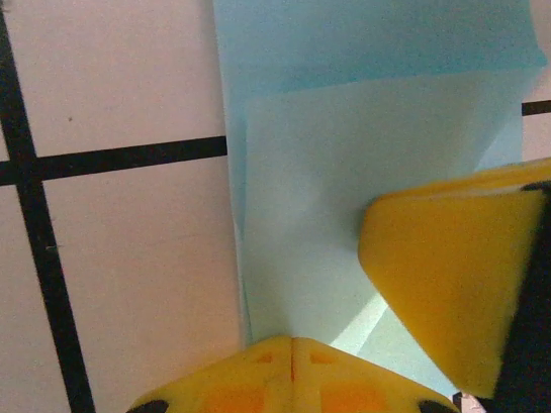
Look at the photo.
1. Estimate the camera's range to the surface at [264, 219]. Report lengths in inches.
3.5 in or so.
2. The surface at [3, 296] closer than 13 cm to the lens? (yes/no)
yes
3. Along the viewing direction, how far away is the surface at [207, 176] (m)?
0.081 m, roughly.
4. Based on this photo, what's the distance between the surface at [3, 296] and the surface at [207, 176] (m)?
Looks like 0.041 m.
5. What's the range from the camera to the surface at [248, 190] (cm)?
It's roughly 8.5 cm from the lens.
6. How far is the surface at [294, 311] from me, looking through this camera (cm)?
That's 9.4 cm.
